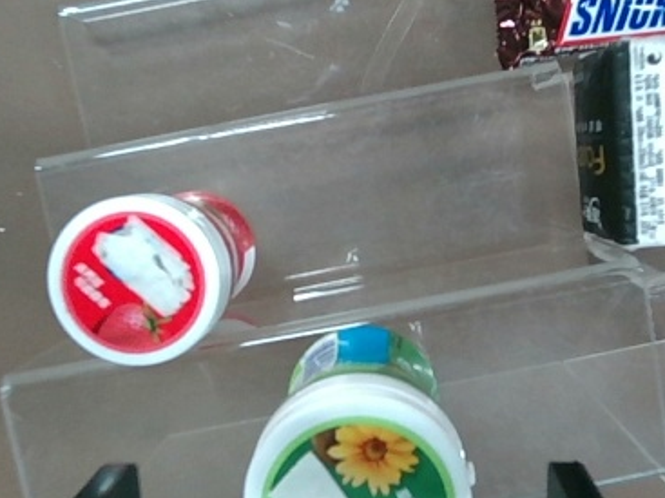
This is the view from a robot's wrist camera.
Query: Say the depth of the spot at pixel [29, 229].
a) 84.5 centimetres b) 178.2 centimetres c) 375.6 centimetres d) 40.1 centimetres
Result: d
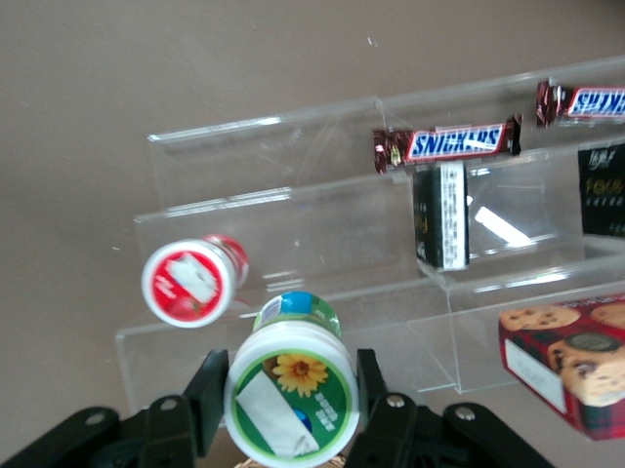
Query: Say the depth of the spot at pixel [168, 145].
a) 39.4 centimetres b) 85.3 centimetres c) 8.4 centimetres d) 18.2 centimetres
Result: a
